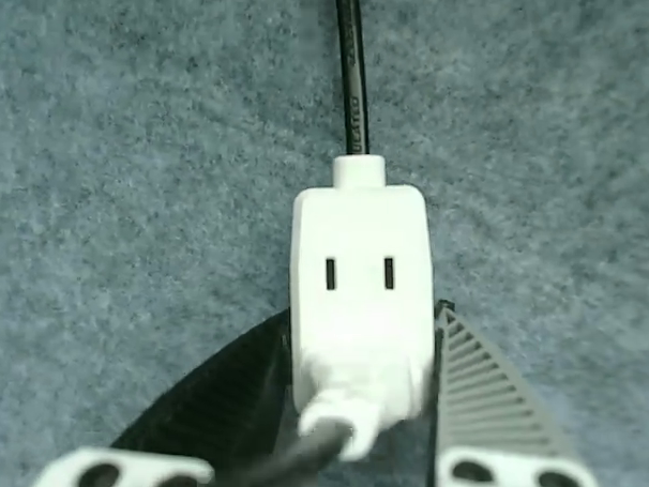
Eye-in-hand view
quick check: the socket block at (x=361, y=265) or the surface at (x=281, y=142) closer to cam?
the socket block at (x=361, y=265)

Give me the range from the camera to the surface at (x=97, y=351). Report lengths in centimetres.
14.3 centimetres

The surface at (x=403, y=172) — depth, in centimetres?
11.9 centimetres

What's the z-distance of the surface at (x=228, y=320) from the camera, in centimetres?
13.3 centimetres

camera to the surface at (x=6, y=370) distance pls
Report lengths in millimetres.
152 millimetres

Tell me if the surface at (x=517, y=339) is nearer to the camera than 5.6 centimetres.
no

